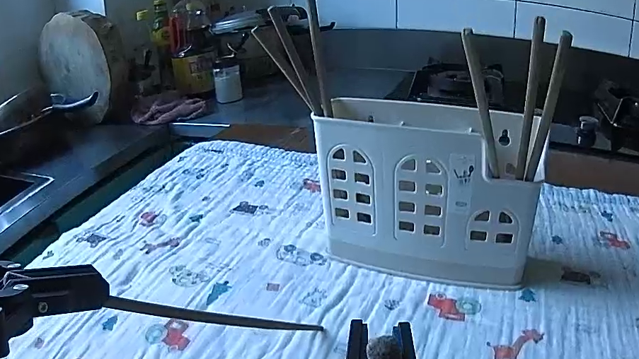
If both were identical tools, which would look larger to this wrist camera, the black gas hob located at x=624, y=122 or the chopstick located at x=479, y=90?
the chopstick
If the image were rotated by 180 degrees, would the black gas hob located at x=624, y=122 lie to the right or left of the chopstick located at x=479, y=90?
left
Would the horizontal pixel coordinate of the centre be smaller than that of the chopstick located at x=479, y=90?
yes
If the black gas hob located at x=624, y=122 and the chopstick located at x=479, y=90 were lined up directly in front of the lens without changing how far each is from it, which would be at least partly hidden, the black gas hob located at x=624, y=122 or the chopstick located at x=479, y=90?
the black gas hob
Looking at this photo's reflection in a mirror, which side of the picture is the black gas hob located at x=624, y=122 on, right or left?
left
